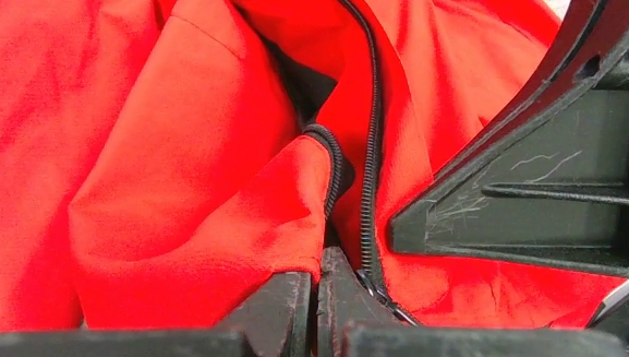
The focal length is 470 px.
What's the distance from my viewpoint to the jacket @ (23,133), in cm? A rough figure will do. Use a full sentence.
Relative to the camera, the jacket @ (23,133) sits at a depth of 27 centimetres.
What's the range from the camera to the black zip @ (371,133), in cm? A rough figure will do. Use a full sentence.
From the lens, the black zip @ (371,133) is about 17 centimetres away.
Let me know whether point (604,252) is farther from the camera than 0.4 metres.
no
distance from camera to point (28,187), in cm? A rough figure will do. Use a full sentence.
Point (28,187) sits 26 centimetres from the camera.
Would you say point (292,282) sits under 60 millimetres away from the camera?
no
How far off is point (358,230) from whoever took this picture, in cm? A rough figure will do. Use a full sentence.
Point (358,230) appears at a camera distance of 16 centimetres.
